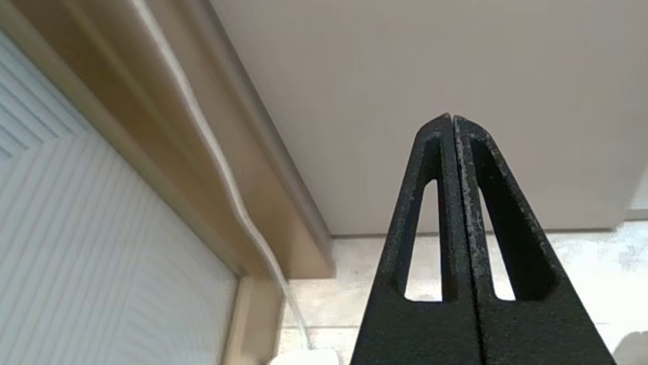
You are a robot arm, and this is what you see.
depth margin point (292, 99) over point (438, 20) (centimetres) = 12.1
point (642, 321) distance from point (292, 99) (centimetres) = 50.2
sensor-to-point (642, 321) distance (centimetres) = 65.0
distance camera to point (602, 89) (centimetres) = 48.9
